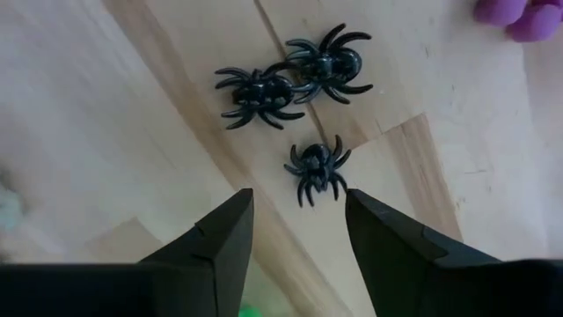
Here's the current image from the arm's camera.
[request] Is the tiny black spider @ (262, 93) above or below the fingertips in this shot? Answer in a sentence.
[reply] The tiny black spider @ (262, 93) appears above the fingertips in the shot.
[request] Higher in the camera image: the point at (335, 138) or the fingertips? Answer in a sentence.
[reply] In the camera image, the point at (335, 138) appears higher than the fingertips.
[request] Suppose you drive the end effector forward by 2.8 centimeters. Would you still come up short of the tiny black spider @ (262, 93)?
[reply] No.
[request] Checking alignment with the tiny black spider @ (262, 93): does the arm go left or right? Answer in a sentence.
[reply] The tiny black spider @ (262, 93) lies to the gripper's left.
